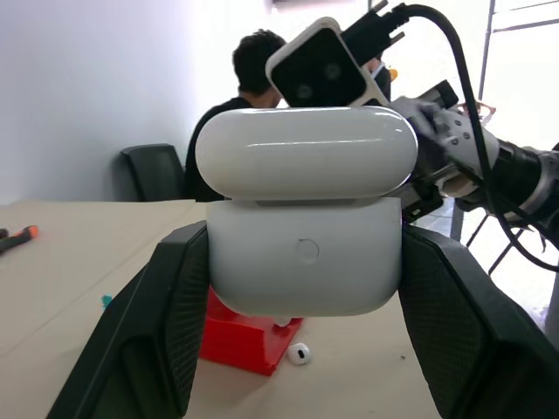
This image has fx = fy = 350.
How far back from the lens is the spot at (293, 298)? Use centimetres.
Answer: 8.7 cm
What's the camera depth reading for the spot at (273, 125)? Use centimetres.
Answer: 8.3 cm
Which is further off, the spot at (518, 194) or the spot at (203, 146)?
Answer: the spot at (518, 194)
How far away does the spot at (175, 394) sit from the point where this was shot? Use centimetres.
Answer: 6.6 cm
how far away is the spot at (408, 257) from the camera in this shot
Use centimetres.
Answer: 8.9 cm
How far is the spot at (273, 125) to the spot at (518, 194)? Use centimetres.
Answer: 27.2 cm
